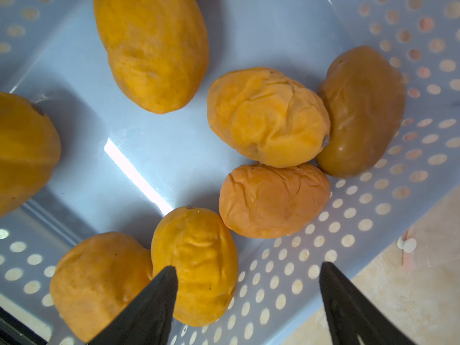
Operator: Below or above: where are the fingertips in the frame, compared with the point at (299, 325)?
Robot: In the frame, the fingertips are above the point at (299, 325).
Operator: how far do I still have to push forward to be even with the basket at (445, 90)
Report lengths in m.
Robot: 0.07 m from the fingertips.
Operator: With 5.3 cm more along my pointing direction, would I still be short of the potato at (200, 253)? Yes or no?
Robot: No
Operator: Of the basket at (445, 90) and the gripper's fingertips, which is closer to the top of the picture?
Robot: The basket at (445, 90) is closer to the top edge than the gripper's fingertips.
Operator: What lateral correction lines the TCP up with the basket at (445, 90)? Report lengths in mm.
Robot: 129 mm right or so.
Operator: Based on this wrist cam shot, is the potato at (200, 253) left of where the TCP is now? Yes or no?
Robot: Yes
